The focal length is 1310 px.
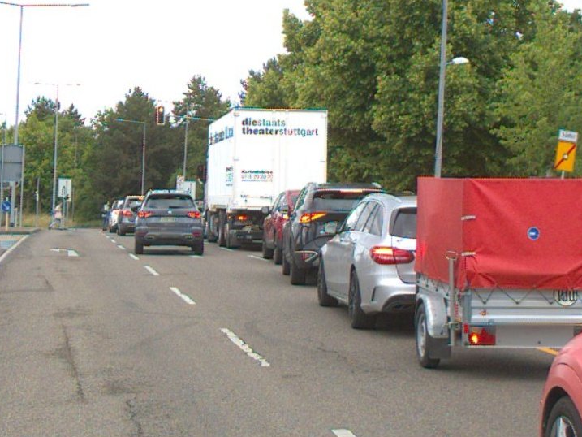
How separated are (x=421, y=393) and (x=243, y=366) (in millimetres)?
1783

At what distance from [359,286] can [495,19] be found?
3150 cm

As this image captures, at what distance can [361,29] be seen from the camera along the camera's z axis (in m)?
44.9

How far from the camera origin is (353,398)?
9992mm

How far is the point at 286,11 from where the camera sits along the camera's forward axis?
6375cm

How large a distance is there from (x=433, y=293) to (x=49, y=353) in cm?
345

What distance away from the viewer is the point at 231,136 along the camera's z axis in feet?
120

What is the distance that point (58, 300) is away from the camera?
17.1 m

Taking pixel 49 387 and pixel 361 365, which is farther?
pixel 361 365

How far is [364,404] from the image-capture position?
9589 millimetres

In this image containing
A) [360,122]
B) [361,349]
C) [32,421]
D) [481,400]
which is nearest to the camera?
[32,421]

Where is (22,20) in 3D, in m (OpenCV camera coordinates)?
(-14.05, -9.89, 67.50)

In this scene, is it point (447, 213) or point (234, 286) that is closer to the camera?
point (447, 213)

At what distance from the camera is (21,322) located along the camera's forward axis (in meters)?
14.3

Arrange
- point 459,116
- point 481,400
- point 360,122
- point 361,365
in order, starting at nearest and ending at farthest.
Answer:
point 481,400 → point 361,365 → point 459,116 → point 360,122

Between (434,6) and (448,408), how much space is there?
122ft

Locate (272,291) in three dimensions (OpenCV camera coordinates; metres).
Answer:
(-0.29, 1.02, 19.41)

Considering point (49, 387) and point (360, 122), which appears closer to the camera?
point (49, 387)

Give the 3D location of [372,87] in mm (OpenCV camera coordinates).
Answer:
(2915, -4505, 47671)

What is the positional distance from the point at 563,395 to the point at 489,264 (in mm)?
4677

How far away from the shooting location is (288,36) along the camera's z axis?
208ft

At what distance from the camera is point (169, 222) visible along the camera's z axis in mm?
31400

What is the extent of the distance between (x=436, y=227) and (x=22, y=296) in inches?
299
